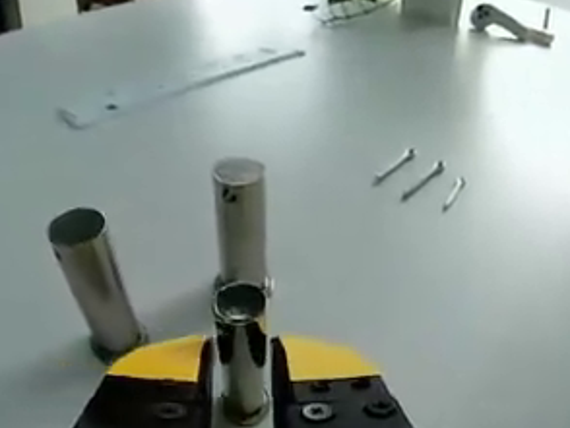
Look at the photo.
depth from camera for the short grey metal pin @ x=239, y=334
a: 0.07 m
b: 0.10 m
c: 0.05 m
b

Pixel x=454, y=35 is how far from the camera?
a: 0.07 m
b: 0.64 m
c: 0.30 m
d: 0.15 m
b

Tell me the distance from the viewpoint to pixel x=563, y=105.
a: 0.25 m
b: 0.15 m
c: 0.65 m
d: 0.40 m
d

